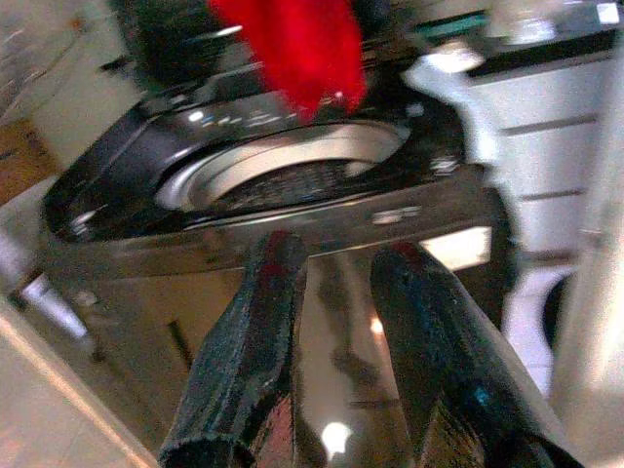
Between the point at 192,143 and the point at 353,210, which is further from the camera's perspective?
the point at 192,143

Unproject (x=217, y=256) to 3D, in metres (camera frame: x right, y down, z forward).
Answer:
(-0.102, 0.029, 0.429)

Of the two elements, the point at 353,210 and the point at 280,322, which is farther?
the point at 353,210

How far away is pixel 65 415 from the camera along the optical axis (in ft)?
2.09

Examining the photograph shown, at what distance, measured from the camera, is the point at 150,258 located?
45.0 centimetres

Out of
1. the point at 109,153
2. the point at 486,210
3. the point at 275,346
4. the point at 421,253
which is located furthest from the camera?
the point at 109,153

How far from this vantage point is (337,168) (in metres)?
0.75

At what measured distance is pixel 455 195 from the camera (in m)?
0.38

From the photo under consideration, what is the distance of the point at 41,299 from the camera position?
2.013 feet

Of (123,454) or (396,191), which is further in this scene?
(123,454)

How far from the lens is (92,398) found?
0.64m

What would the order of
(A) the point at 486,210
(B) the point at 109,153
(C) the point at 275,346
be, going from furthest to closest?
(B) the point at 109,153
(A) the point at 486,210
(C) the point at 275,346

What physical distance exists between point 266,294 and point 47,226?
53.9cm

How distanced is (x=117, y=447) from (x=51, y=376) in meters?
0.19

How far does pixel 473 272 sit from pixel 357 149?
0.41 metres

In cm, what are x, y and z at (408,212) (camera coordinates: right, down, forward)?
(9.2, -1.7, 38.0)

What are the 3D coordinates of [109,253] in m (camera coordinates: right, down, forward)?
(-0.235, 0.028, 0.460)

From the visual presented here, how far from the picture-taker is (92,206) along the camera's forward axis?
23.01 inches

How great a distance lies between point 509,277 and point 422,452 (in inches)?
15.21

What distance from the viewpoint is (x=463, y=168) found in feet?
1.26

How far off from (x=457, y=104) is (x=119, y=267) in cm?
44.5

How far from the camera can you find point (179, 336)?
51.4 cm

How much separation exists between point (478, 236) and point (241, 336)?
36.4 centimetres
